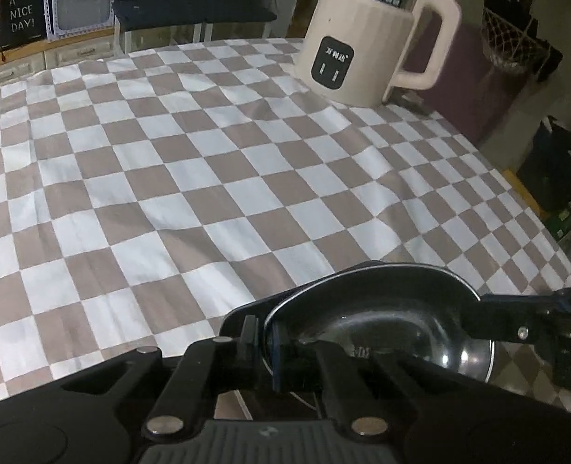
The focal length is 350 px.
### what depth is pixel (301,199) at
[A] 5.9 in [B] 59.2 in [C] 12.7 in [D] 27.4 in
[C]

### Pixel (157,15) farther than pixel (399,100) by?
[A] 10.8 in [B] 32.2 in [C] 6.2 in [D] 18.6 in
[B]

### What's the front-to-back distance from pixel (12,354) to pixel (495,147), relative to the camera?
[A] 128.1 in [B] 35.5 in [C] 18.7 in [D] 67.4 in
[D]

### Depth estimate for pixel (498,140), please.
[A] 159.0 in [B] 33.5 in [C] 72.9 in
[C]

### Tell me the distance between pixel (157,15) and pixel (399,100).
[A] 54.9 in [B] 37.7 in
[A]

